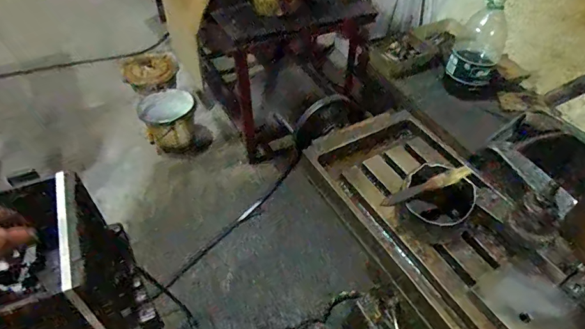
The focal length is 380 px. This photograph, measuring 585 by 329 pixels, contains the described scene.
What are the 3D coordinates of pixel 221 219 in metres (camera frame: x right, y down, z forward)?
(-0.287, 0.227, 1.587)

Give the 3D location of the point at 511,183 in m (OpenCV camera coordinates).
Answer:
(0.382, 0.032, 0.641)

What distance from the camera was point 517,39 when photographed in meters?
1.783

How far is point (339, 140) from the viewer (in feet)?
2.325

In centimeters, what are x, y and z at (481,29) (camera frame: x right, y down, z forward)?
(69.2, -49.3, 138.0)

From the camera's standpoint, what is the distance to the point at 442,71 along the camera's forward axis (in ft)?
5.361

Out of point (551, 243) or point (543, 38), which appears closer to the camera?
point (551, 243)

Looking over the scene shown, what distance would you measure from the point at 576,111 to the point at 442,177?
1473mm

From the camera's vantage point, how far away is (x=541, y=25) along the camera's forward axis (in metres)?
1.668

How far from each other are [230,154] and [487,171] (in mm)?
1292

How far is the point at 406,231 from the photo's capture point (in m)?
0.556

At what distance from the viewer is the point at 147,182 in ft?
6.087

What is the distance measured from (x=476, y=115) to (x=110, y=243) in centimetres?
138.2

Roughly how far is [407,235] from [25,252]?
634mm

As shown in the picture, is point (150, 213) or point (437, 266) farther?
point (150, 213)

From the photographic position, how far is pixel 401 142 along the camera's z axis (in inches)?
28.35

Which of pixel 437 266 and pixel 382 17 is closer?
pixel 437 266

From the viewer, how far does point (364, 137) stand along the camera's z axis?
28.02 inches

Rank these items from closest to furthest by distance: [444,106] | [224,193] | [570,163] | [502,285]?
[502,285] → [570,163] → [444,106] → [224,193]

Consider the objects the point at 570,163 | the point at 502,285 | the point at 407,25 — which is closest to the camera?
the point at 502,285

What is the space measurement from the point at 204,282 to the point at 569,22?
1.773 meters

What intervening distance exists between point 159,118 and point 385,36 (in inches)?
52.14

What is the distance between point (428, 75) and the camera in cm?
159.4
